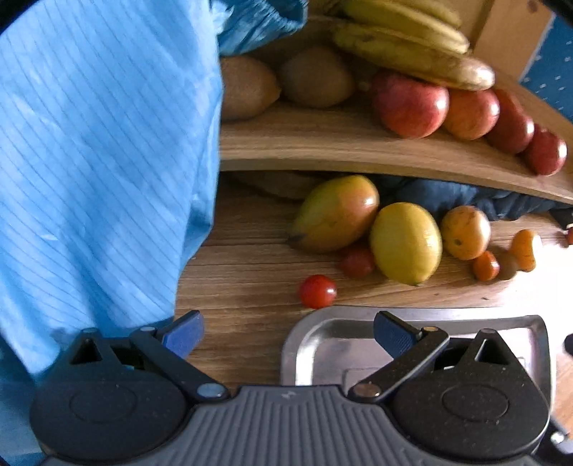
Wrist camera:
Can you estimate how far the spot at (183, 174) is from the tray located at (322, 329)? Answer in metres. Digits only.
Answer:
0.14
Can you estimate how far the spot at (394, 234) is from the spot at (339, 65)? Answer in metres. Digits only.
Answer:
0.14
Can you estimate how far the spot at (276, 97) is from the spot at (486, 196)? Answer in metres. Digits only.
Answer:
0.25
Can you estimate how far the spot at (389, 97) is from the spot at (266, 319)? Answer in metres. Digits only.
Answer:
0.19
The tray located at (322, 329) — depth? Answer in metres. Digits only.
Answer:
0.19
i need the depth for the spot at (266, 319)
Answer in metres. Digits only.
Answer:
0.19
Say which is more distant from the camera: the spot at (183, 174) or the spot at (394, 234).
Answer:
spot at (394, 234)
Determine whether the spot at (486, 196) is positioned farther from the camera than the spot at (339, 65).
Answer:
Yes.
